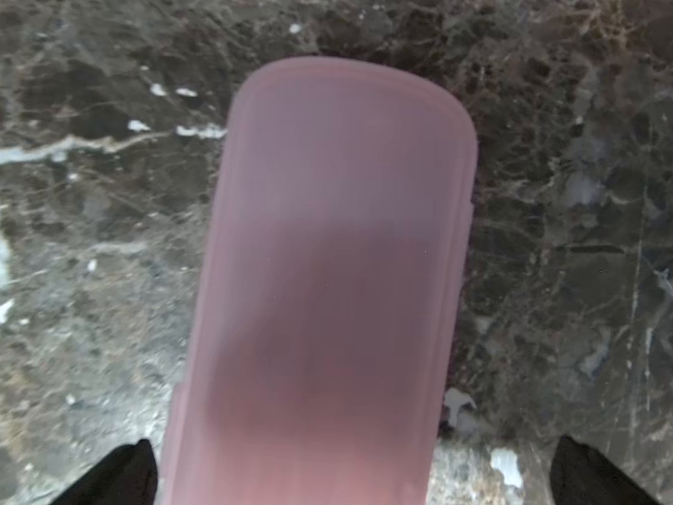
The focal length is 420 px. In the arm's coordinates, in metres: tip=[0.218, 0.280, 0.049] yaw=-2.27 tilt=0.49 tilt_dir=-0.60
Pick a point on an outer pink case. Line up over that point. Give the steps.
Outer pink case: at (306, 400)
Spot straight below the gripper: (357, 391)
Gap right in the picture ≈ -0.016 m
Gap up in the picture ≈ -0.003 m
Picture right, in the arm's axes = (cos(yaw), sin(yaw)) = (cos(-2.27), sin(-2.27)) = (-0.644, -0.765)
Picture up, in the arm's axes = (-sin(yaw), cos(yaw)) = (0.765, -0.644)
Move = gap right × picture right + gap up × picture up = -0.016 × (-0.644, -0.765) + (-0.003) × (0.765, -0.644) = (0.008, 0.014) m
Target = tip + move = (0.218, 0.280) + (0.008, 0.014) = (0.226, 0.294) m
Distance to move = √(0.008² + 0.014²) = 0.016 m
Already lined up (within 0.02 m)? 0.016 < 0.02, so yes
